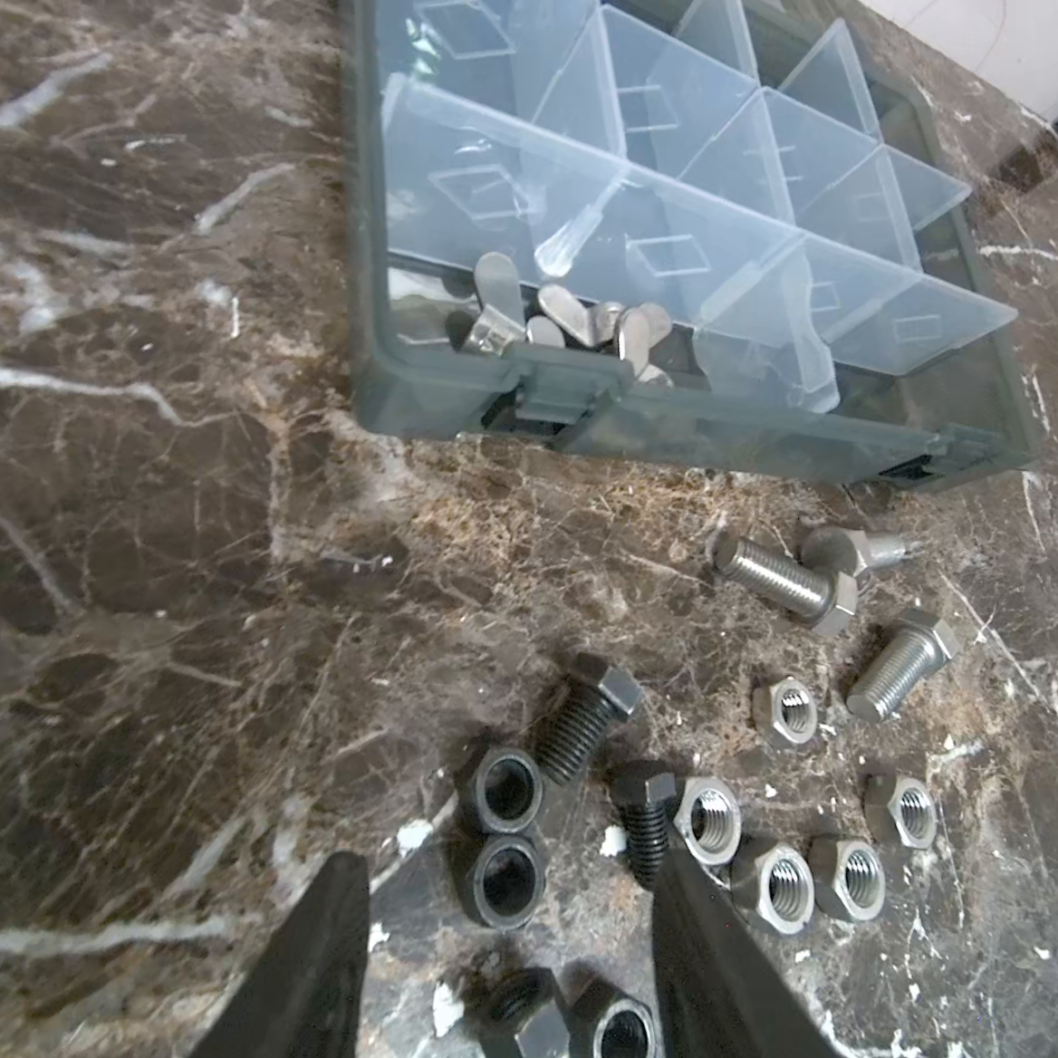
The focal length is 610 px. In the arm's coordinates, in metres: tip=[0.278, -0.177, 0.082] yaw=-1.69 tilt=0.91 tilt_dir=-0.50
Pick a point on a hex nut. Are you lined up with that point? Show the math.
Hex nut: pixel (524, 1032)
Going straight down, the gripper lands at: (384, 846)
Gap right in the picture ≈ 0.030 m
Gap up in the picture ≈ -0.036 m
Picture right, in the arm's axes = (cos(yaw), sin(yaw)) = (cos(-1.69), sin(-1.69)) = (-0.119, -0.993)
Picture up, in the arm's axes = (-sin(yaw), cos(yaw)) = (0.993, -0.119)
Move = gap right * picture right + gap up * picture up = 0.030 * (-0.119, -0.993) + (-0.036) * (0.993, -0.119) = (-0.039, -0.026) m
Target = tip + move = (0.278, -0.177) + (-0.039, -0.026) = (0.239, -0.203) m
Length of the move = sqrt((-0.039)^2 + (-0.026)^2) = 0.047 m
Lined up (within 0.02 m)? 0.047 >= 0.02, so no
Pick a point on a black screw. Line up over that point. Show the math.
Black screw: pixel (601, 699)
Going straight down, the gripper lands at: (384, 846)
Gap right in the picture ≈ 0.056 m
Gap up in the picture ≈ 0.036 m
Picture right, in the arm's axes = (cos(yaw), sin(yaw)) = (cos(-1.69), sin(-1.69)) = (-0.119, -0.993)
Picture up, in the arm's axes = (-sin(yaw), cos(yaw)) = (0.993, -0.119)
Move = gap right * picture right + gap up * picture up = 0.056 * (-0.119, -0.993) + 0.036 * (0.993, -0.119) = (0.029, -0.060) m
Target = tip + move = (0.278, -0.177) + (0.029, -0.060) = (0.307, -0.237) m
Length of the move = sqrt(0.029^2 + (-0.060)^2) = 0.067 m
Lined up before the move (within 0.02 m)? 0.067 >= 0.02, so no
